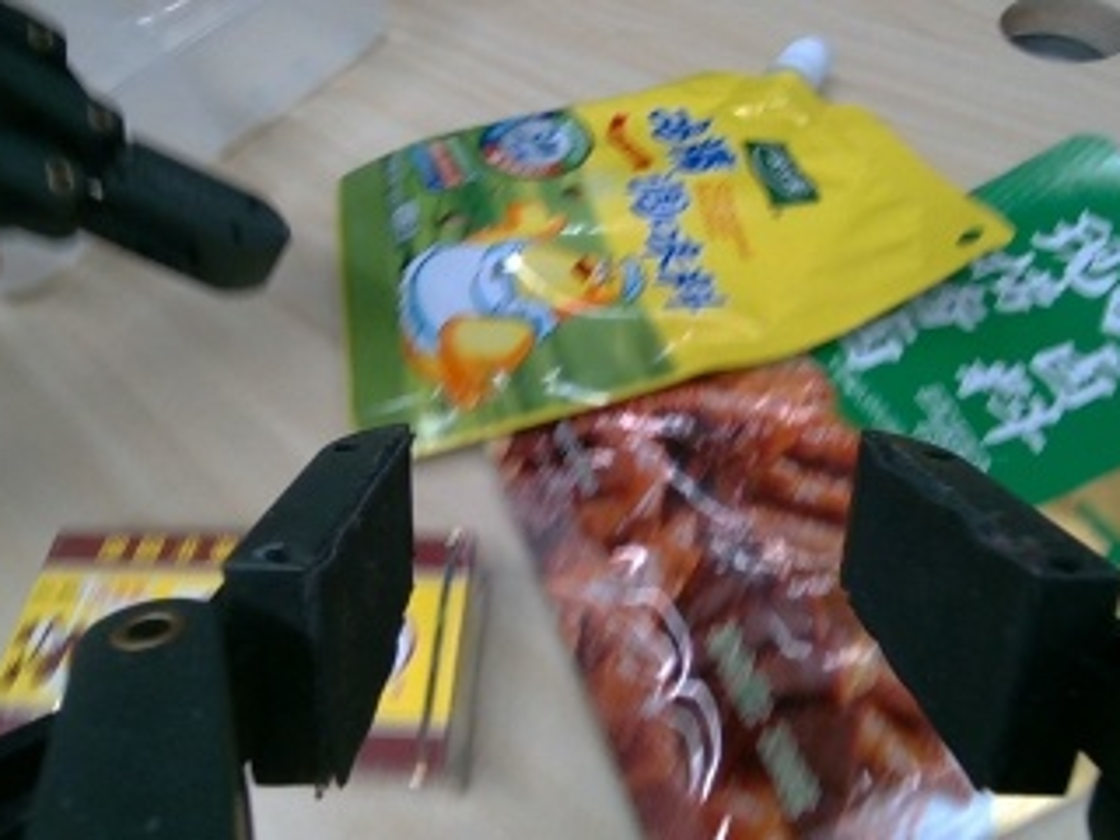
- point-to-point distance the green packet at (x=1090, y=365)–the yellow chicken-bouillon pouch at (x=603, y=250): 5.8 inches
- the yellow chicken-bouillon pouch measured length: 7.8 inches
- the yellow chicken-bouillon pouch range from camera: 9.7 inches
